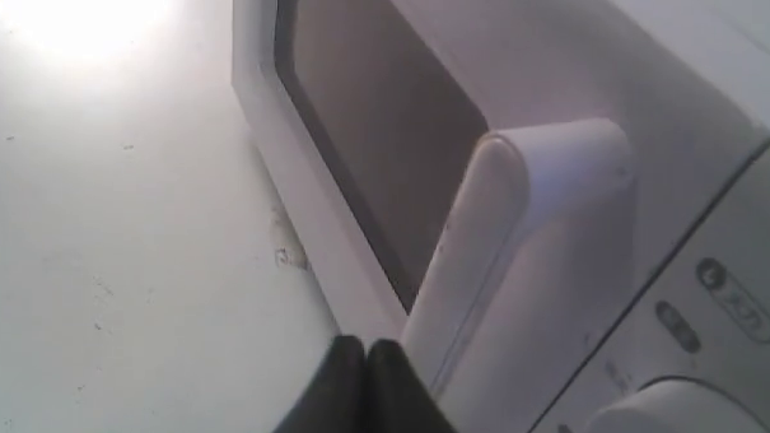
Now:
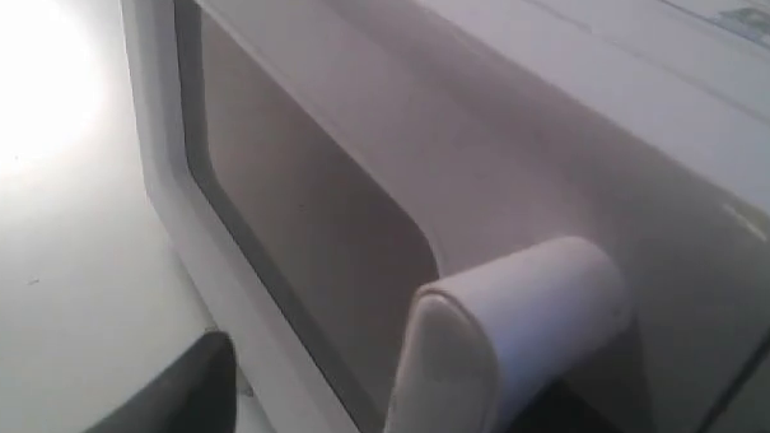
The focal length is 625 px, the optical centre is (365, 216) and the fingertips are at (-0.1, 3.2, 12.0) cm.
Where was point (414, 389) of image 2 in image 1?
[469, 205]
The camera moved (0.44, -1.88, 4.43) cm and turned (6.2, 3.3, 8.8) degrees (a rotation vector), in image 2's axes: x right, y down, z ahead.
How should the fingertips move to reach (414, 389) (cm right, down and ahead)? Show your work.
Match in image 1: (469, 205)
Lens distortion: small
With the camera's turn undone = (469, 205) rotated by (-6.2, -3.3, -8.8) degrees = (435, 259)
Disparity in y = 259 − 389 = -130 px
Pixels from centre = 259 − 216 = 43 px
Depth = (focal length × move down − pixels from centre × move ahead) ÷ disparity = (625 × (-1.88) − 43 × 4.43) ÷ (-130) = (-1175 − 190.49) ÷ (-130) = -1365.49 ÷ (-130) = 10.5 cm
Right of the camera = (x − centre x) × depth ÷ focal length = (414 − 365) × 10.5 ÷ 625 = 0.8 cm
Down from the camera = (y − centre y) × depth ÷ focal length = (389 − 216) × 10.5 ÷ 625 = 2.9 cm
Offset = (right, down, depth) − fingertips = (0.8, 2.9, 10.5) − (-0.1, 3.2, 12.0) = (0.9, -0.3, -1.5) cm
Between the fingers? yes
